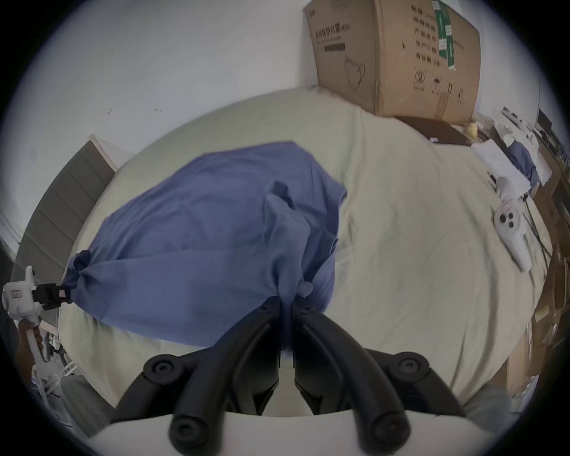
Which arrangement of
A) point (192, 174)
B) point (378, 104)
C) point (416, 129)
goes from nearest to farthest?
point (192, 174) → point (416, 129) → point (378, 104)

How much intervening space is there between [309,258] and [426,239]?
149 mm

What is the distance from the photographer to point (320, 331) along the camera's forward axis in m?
0.068

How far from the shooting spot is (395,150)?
0.839 ft

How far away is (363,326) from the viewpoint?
0.130 m

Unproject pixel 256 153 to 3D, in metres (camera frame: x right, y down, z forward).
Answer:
(-0.050, -0.137, 0.285)

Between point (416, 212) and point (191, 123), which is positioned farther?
point (191, 123)

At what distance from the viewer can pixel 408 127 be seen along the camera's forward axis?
1.011ft

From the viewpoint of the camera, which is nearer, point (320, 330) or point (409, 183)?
point (320, 330)

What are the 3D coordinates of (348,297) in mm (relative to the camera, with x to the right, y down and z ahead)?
(62, 67, 148)

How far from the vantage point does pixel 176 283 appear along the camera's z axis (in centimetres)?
17.7

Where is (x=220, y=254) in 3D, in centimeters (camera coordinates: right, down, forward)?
(-7.6, 3.1, 19.0)

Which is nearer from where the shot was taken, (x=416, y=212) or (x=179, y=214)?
(x=416, y=212)

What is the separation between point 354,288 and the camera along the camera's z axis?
15.2cm

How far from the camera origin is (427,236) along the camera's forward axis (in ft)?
0.526

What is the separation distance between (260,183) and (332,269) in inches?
6.12

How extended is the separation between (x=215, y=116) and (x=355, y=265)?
818 mm

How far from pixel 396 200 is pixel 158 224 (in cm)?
37.2

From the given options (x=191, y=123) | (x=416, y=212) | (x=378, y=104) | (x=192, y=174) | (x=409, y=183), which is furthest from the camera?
(x=191, y=123)

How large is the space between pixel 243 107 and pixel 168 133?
1.858 feet

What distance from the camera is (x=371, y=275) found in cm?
15.4

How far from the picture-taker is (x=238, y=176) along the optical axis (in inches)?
10.14

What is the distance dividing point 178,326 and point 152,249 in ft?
0.440
